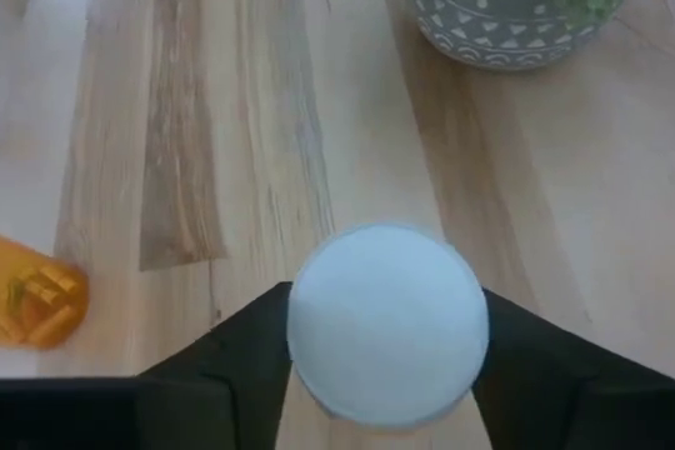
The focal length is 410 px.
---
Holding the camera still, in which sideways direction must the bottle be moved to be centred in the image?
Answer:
right
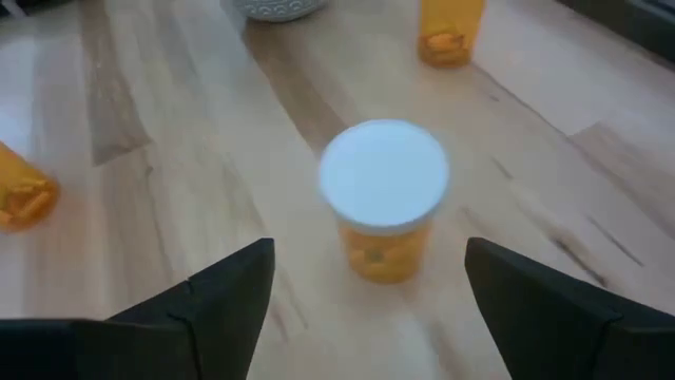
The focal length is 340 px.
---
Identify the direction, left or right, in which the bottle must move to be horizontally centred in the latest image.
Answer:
left
